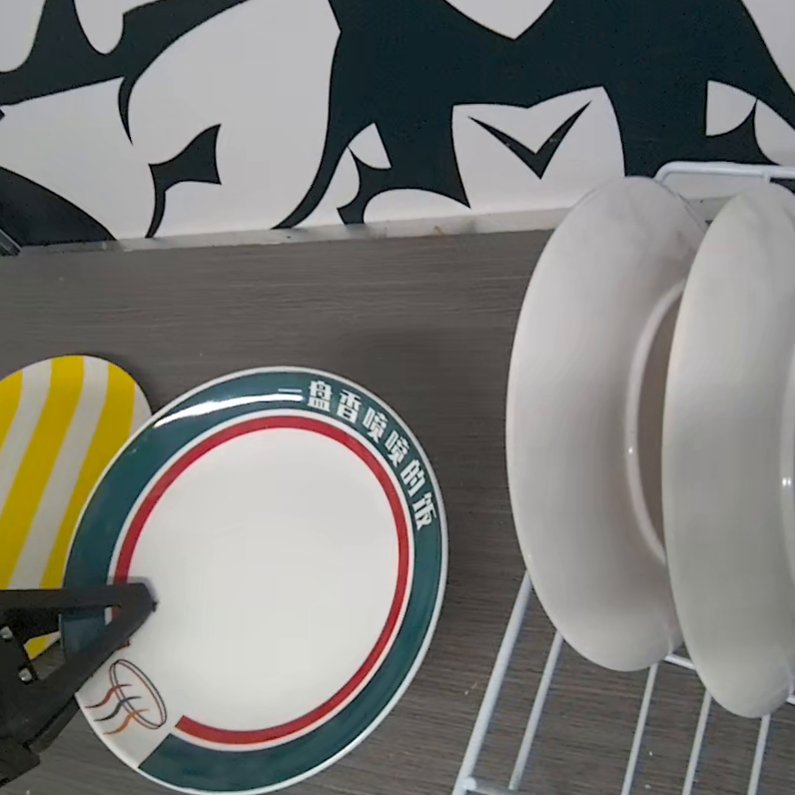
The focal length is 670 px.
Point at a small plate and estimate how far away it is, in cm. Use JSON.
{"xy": [266, 502], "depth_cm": 36.7}
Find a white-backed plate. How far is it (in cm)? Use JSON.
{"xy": [605, 286], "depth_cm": 24.5}
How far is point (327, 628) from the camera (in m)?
0.342
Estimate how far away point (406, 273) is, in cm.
52.5
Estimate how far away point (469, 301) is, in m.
0.495
